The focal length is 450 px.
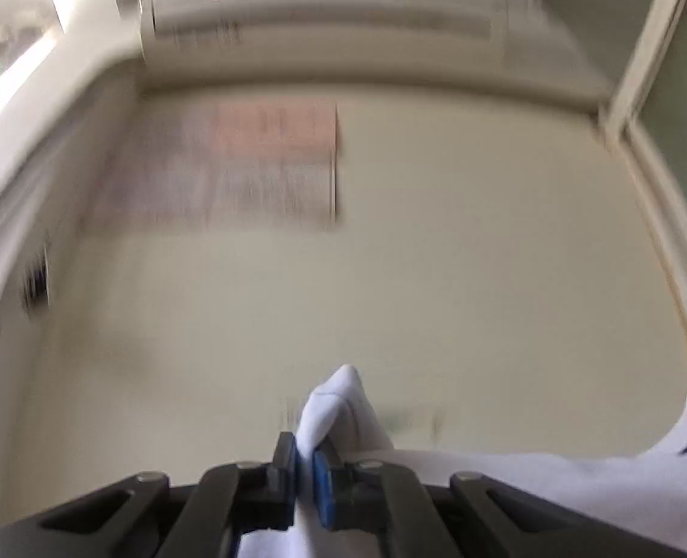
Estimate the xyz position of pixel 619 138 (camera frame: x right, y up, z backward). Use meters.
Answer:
(0.741, 0.396, -1.016)

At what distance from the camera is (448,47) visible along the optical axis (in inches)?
39.97

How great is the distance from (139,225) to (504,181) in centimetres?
77.3

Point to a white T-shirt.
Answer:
(600, 484)

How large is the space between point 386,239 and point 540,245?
0.312 m

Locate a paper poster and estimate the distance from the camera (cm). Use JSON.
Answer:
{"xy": [223, 166], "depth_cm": 94.0}

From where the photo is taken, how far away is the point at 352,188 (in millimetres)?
904

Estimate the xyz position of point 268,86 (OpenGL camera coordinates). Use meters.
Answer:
(-0.183, 0.503, -1.092)

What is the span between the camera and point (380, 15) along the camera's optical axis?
3.166 ft

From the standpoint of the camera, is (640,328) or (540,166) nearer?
(640,328)

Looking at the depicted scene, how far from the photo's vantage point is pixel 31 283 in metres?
0.724

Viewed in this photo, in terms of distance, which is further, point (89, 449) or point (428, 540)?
point (89, 449)

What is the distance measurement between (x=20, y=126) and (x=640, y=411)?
1.430 m

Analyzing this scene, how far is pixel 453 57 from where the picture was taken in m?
1.031

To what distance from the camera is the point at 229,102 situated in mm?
1060

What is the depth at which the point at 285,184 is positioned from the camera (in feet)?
2.981

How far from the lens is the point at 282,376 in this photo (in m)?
0.702

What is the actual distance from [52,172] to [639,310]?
1.234m
